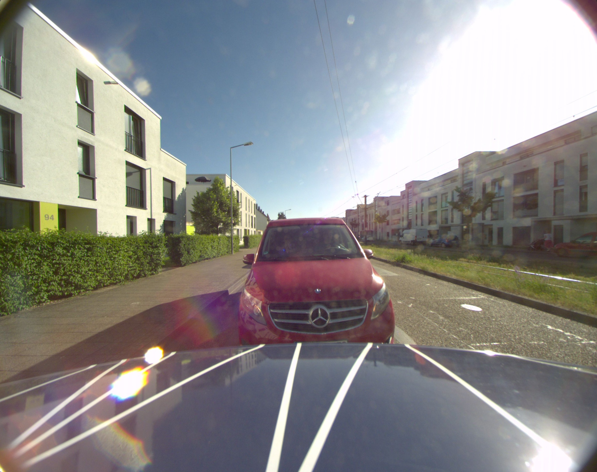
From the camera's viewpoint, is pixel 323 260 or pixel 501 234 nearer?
pixel 323 260

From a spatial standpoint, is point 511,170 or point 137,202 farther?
point 511,170

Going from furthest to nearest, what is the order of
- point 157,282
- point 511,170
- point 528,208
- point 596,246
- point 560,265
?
point 511,170
point 528,208
point 596,246
point 560,265
point 157,282

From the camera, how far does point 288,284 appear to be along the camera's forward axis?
2.49 metres

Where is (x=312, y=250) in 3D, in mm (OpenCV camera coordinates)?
(356, 343, 5957)

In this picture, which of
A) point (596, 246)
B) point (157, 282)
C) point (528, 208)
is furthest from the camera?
point (528, 208)

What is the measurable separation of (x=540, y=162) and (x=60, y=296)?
36.1 metres

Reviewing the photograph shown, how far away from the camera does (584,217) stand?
53.1ft

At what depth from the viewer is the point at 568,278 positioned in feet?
24.1

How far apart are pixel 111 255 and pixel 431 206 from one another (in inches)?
1800

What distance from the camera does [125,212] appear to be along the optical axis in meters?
10.8

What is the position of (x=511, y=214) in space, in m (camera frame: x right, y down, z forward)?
(25.02, -2.81, 24.75)

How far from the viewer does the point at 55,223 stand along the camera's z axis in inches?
301

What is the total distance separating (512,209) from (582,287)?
2524 cm

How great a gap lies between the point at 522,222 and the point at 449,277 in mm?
26466

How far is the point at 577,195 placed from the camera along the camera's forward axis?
62.2ft

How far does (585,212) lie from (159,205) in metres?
34.5

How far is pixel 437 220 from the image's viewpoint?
37.9m

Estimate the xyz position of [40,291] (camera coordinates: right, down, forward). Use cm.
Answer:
(-528, 107, 427)

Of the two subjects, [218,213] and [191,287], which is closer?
[191,287]

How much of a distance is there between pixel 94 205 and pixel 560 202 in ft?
118

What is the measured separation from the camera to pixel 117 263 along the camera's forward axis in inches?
238

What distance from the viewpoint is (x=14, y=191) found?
6.55 metres
